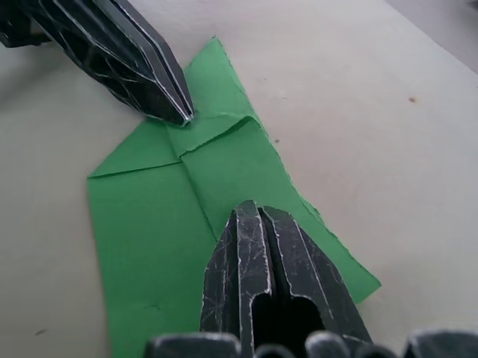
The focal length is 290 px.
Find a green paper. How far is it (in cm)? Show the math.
Pixel: (165, 193)
Opposite edges: (104, 291), (285, 171)
Apparent size = sqrt((285 - 104)^2 + (291 - 171)^2) = 217 px
Physical size ≈ 7.8 cm
Depth = focal length * physical size / apparent size = 290 * 7.8 / 217 = 10.4 cm
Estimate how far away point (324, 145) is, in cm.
13.7
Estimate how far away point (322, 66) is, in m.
0.17
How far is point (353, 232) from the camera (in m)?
0.11
